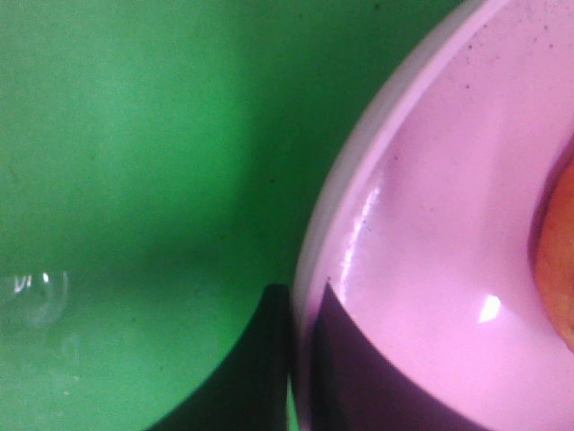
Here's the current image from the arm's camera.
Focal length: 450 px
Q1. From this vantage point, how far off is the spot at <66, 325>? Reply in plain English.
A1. The spot at <66, 325> sits about 0.125 m away.

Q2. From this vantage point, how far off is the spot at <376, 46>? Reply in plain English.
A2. The spot at <376, 46> sits about 0.124 m away.

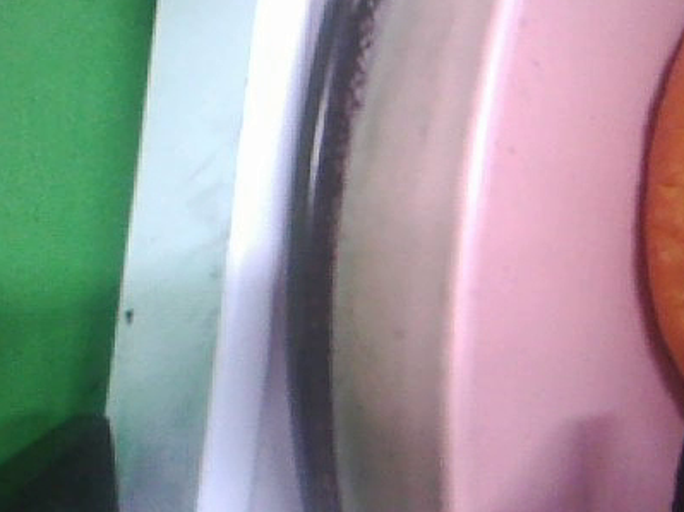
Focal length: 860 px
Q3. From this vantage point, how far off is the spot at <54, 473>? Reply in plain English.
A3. The spot at <54, 473> sits about 0.101 m away.

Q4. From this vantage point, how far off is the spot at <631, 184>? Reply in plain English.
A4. The spot at <631, 184> sits about 0.156 m away.

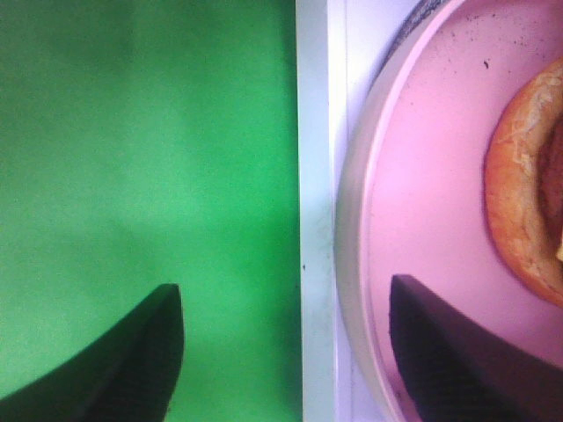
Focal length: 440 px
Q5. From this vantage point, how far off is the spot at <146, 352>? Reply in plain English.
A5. The spot at <146, 352> sits about 0.088 m away.

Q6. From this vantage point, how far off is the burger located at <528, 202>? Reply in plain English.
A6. The burger located at <528, 202> sits about 0.183 m away.

